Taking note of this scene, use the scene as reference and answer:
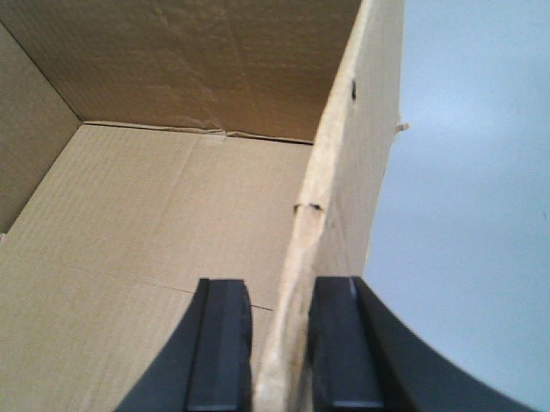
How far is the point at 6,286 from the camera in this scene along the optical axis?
337 millimetres

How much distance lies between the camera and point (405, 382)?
6.6 cm

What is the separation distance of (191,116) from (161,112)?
0.028m

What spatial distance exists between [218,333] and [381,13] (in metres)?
0.139

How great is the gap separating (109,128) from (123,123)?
1.6cm

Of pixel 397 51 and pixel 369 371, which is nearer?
pixel 369 371

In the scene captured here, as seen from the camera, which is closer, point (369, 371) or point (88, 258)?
point (369, 371)

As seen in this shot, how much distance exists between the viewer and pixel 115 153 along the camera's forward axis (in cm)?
39.6

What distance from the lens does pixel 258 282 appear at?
297mm

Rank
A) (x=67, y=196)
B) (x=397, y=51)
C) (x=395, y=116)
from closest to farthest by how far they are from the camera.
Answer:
1. (x=397, y=51)
2. (x=395, y=116)
3. (x=67, y=196)

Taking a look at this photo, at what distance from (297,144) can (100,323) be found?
205 mm

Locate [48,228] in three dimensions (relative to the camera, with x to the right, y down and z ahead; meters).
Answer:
(-0.191, 0.031, 0.361)

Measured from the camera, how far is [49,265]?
340mm

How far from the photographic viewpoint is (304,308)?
0.099 metres

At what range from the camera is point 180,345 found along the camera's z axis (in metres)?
0.084

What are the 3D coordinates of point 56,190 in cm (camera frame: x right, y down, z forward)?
(-19.6, -0.1, 38.3)

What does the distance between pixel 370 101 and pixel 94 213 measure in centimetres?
27.6

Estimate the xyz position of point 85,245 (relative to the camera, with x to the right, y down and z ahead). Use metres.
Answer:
(-0.153, 0.044, 0.344)

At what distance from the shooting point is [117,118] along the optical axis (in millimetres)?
406

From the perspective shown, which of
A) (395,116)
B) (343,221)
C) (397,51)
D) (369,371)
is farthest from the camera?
(395,116)

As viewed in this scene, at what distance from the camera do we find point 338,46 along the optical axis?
259 millimetres

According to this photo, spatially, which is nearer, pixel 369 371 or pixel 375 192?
pixel 369 371

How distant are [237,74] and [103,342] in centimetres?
21.2
